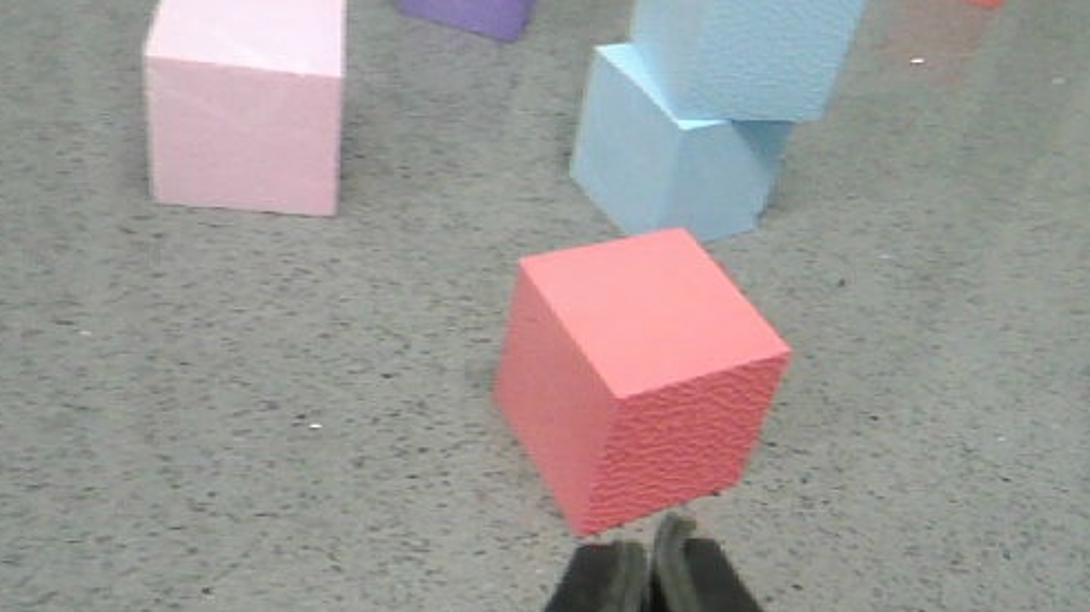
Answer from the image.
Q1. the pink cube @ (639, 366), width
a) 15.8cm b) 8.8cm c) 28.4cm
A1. b) 8.8cm

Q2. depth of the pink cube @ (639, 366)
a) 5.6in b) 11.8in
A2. b) 11.8in

